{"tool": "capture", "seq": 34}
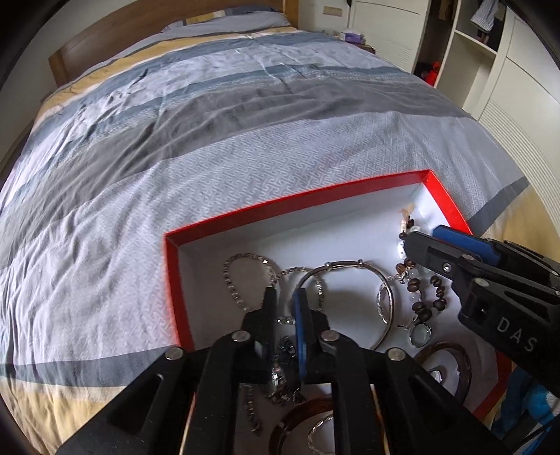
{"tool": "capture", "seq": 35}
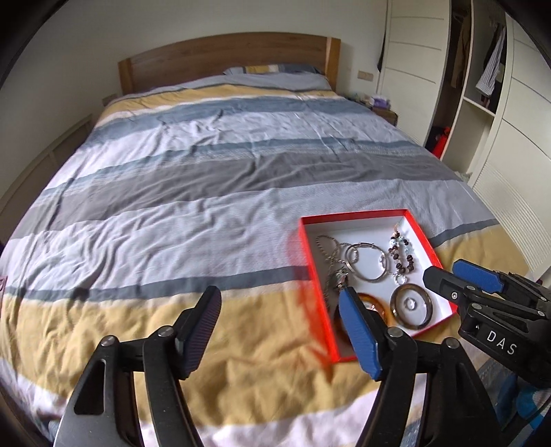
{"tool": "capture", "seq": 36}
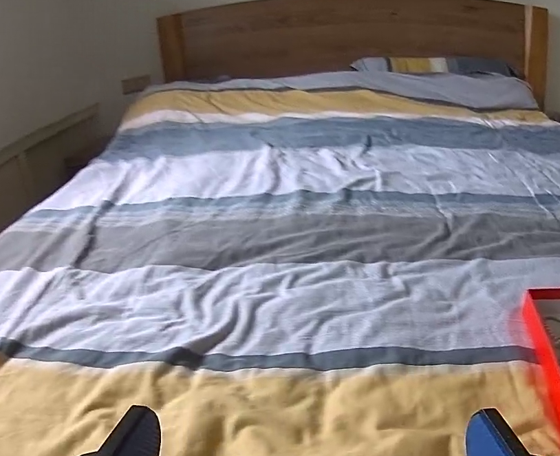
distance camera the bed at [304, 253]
0.606m
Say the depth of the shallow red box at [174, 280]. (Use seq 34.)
0.108m
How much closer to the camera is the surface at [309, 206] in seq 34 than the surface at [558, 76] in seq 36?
1.599m
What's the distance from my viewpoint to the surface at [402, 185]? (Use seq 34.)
0.148m
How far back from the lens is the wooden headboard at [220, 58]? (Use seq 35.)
1.176m
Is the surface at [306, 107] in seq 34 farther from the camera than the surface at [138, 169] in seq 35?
nope
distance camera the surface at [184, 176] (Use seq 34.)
0.185m
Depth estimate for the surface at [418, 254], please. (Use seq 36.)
0.584m
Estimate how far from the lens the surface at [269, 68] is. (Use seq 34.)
0.345m
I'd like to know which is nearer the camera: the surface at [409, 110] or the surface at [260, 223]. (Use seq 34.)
the surface at [260, 223]
